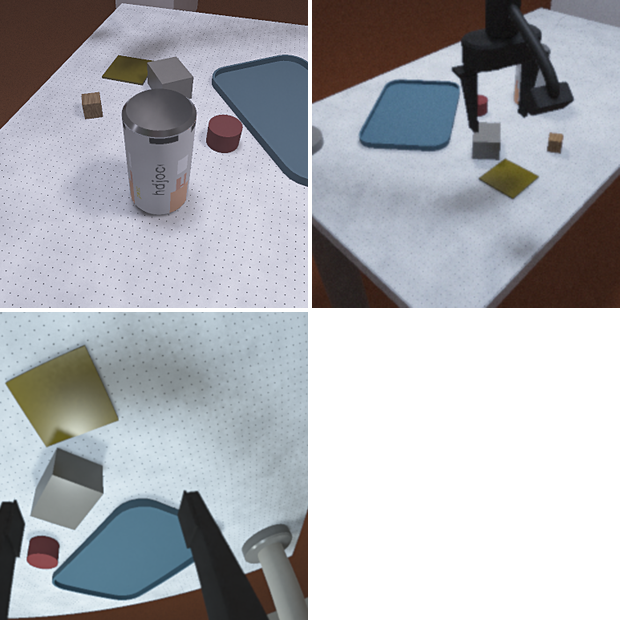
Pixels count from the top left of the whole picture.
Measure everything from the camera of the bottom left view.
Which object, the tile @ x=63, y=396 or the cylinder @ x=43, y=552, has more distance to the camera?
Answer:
the cylinder
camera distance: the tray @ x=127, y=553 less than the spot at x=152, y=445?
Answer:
no
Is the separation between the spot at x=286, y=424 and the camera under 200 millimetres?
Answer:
no
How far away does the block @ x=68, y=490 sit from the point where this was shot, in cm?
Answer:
about 22 centimetres
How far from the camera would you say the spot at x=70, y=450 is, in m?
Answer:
about 0.24 metres
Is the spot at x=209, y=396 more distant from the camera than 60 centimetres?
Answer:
no
